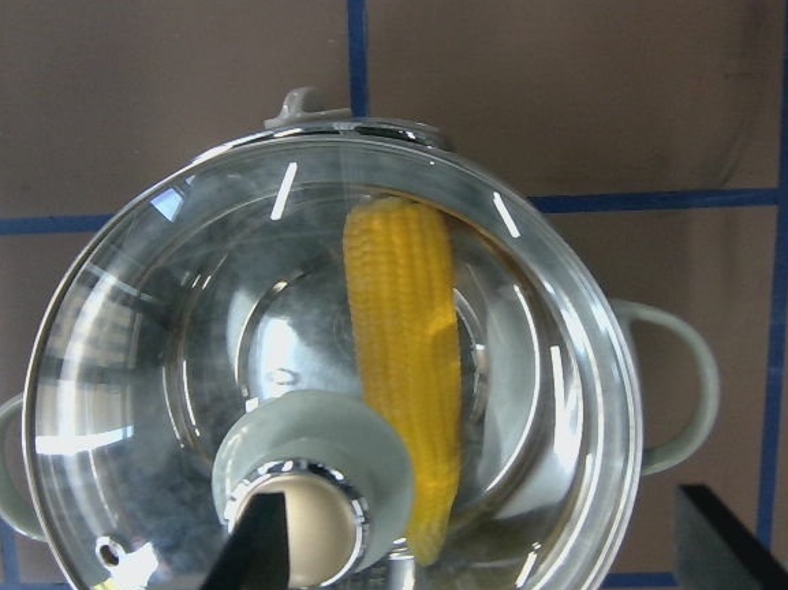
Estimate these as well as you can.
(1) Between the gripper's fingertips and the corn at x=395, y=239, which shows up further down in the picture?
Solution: the gripper's fingertips
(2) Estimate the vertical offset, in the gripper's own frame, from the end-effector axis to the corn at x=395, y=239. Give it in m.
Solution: up: 0.060 m
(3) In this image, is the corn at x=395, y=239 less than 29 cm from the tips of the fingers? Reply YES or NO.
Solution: YES
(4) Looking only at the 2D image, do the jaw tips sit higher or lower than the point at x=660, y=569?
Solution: higher
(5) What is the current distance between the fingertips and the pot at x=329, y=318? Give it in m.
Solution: 0.188 m
